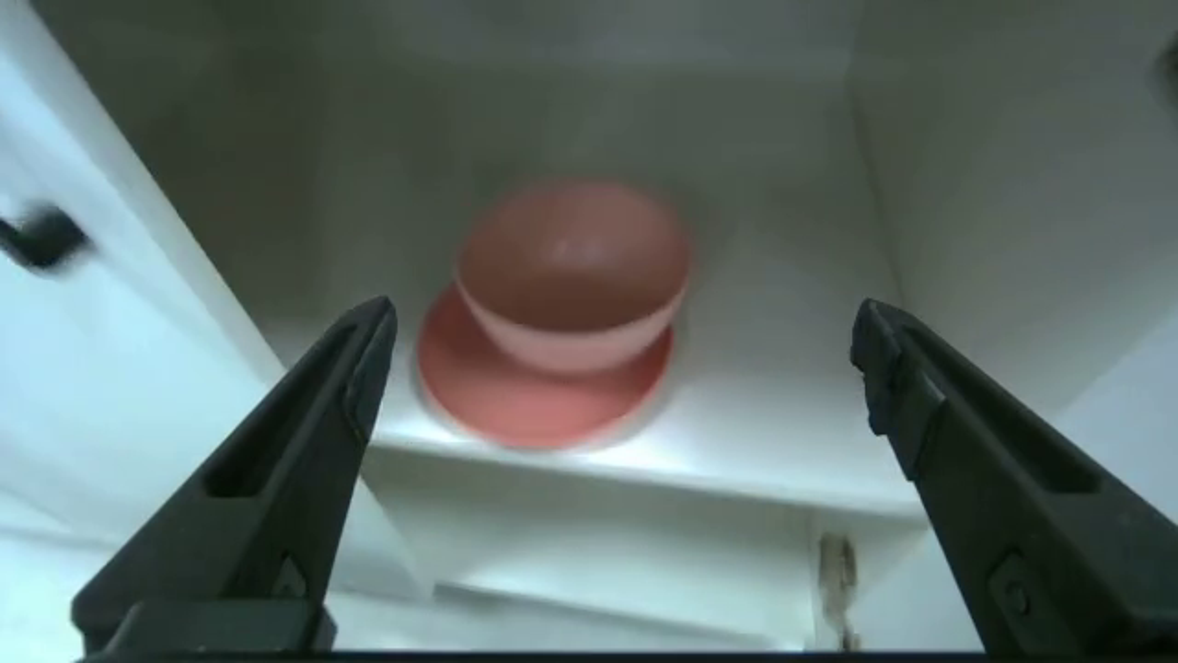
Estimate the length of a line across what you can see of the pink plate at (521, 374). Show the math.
Physical size ~ 14.9 cm
Edges: (418, 354), (645, 398)
Apparent size = sqrt((645 - 418)**2 + (398 - 354)**2) = 231 px
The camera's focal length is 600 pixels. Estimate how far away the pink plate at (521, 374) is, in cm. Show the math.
Depth = focal length * physical size / apparent size = 600 * 14.9 / 231 = 38.7 cm
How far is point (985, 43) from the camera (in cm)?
32.4
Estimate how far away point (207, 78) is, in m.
0.628
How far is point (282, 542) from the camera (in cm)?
7.7
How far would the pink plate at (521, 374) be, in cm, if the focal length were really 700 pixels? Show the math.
Depth = focal length * physical size / apparent size = 700 * 14.9 / 231 = 45.2 cm
